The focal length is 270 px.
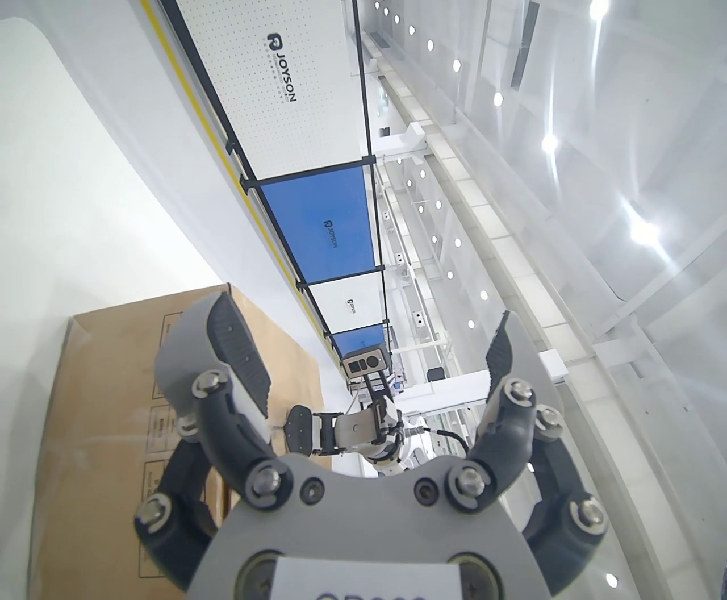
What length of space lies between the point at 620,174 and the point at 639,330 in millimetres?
2268

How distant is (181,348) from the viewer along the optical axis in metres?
0.09

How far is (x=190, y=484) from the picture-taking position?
7.2 centimetres

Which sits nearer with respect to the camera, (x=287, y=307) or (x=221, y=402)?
(x=221, y=402)

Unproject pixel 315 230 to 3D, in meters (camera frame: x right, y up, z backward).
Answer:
(-0.579, 0.772, -2.991)

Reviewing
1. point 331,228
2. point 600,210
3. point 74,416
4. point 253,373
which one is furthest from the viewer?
point 600,210

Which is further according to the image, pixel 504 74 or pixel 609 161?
pixel 504 74

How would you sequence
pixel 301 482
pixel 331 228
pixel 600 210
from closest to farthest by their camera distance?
pixel 301 482
pixel 331 228
pixel 600 210

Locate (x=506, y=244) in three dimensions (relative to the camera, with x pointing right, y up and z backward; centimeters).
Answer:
(295.1, 119.3, -572.6)

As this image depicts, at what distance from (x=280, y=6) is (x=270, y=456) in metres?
2.39

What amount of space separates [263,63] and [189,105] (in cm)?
57.1

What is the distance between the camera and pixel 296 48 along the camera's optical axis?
170.3 centimetres

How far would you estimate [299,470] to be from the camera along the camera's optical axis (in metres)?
0.07

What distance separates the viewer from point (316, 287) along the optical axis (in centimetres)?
382.1

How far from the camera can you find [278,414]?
301 millimetres

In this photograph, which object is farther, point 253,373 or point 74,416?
point 74,416

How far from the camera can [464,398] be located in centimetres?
583.6

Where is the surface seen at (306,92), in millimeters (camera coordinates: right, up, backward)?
(-450, 1524, -1923)

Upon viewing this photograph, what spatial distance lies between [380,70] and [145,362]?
403.78 inches

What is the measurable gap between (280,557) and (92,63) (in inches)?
69.04

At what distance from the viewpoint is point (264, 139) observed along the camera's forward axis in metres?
2.16

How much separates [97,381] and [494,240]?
255.32 inches

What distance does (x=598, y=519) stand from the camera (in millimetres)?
59
